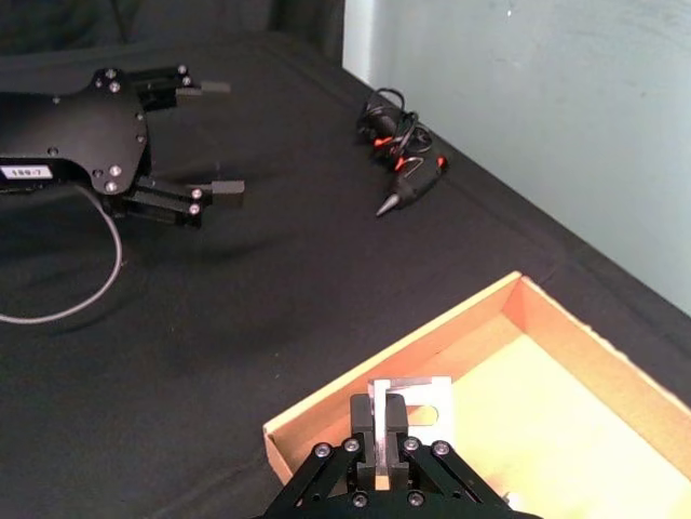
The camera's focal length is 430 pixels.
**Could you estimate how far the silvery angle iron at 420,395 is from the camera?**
15.7 cm

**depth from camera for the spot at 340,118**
50.1 cm

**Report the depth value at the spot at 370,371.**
23.8 cm

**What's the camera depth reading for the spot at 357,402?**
15.1 cm

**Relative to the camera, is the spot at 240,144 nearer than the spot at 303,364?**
No

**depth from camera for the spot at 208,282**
31.4 cm

